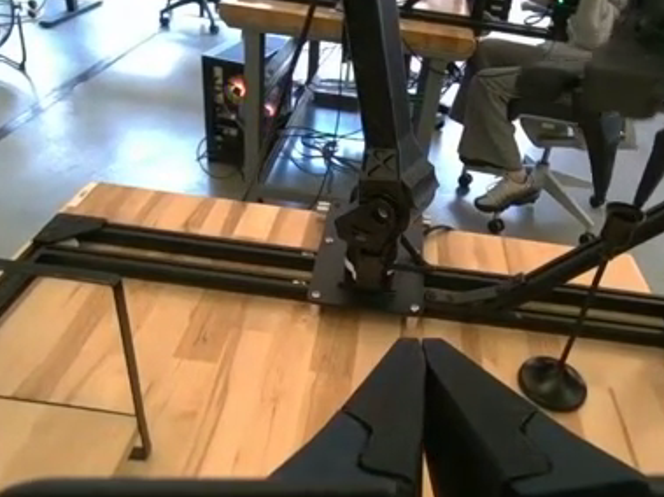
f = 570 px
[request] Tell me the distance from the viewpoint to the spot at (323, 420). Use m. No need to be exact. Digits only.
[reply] 0.5
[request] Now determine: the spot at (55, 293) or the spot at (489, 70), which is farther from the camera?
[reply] spot at (489, 70)
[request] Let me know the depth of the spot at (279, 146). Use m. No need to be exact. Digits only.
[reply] 2.3
